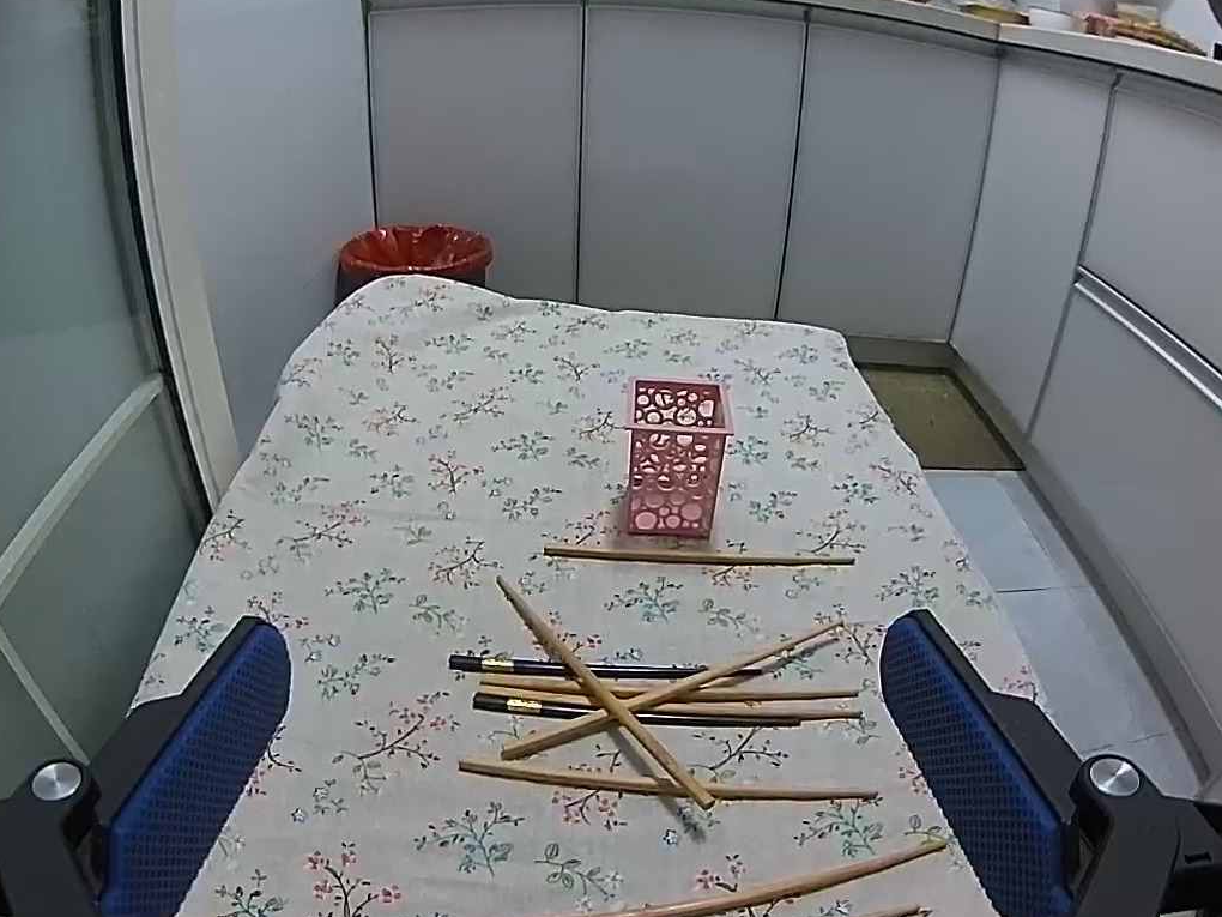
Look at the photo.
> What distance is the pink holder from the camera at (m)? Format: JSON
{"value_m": 0.523}
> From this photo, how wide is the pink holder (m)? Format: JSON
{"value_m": 0.068}
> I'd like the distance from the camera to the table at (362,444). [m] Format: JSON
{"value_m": 0.650}
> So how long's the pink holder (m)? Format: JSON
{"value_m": 0.124}
